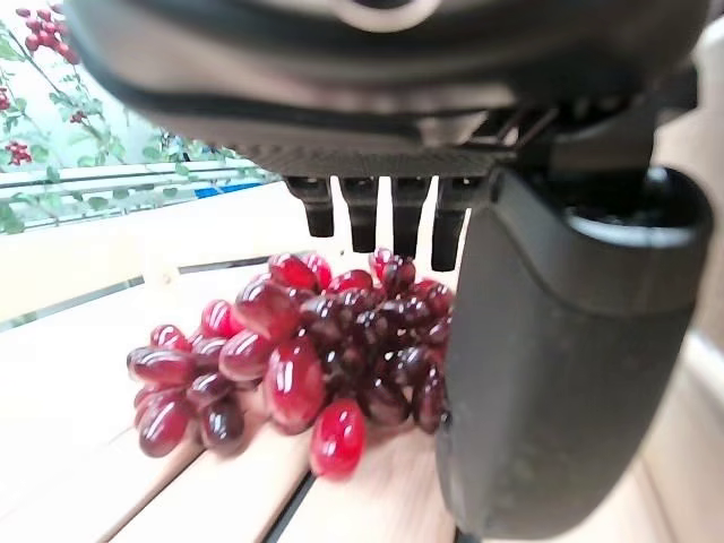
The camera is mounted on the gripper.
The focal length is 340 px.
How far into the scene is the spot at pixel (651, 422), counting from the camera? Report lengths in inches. About 2.5 in.
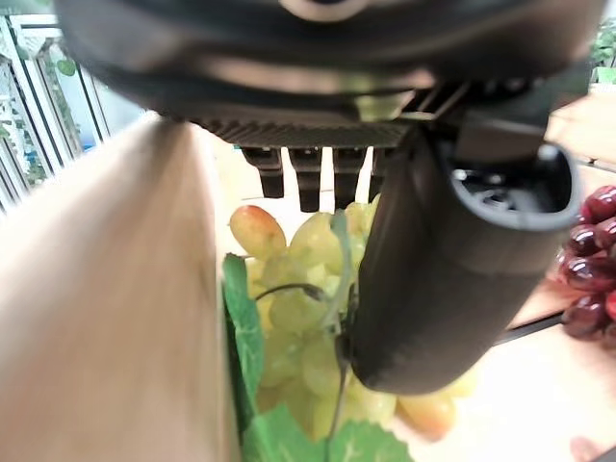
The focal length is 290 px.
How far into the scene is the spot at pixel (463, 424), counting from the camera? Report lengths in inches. About 5.0 in.
